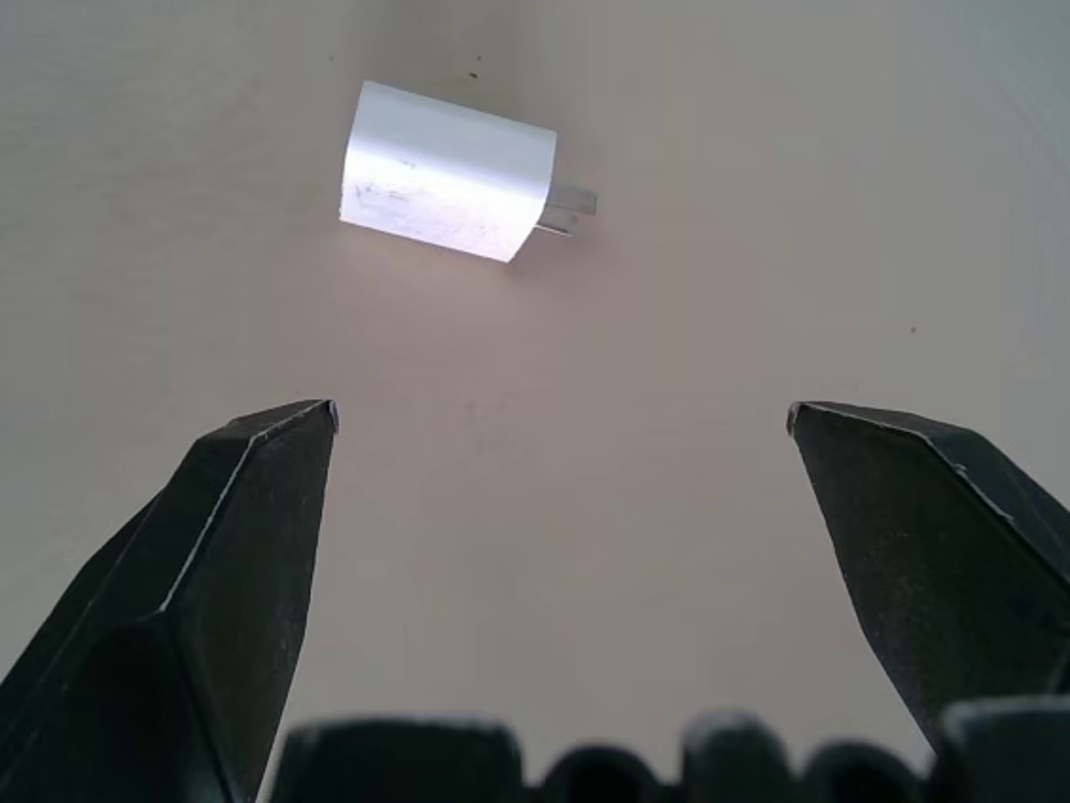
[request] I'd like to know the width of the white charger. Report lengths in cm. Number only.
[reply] 3
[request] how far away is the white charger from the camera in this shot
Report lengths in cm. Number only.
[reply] 17
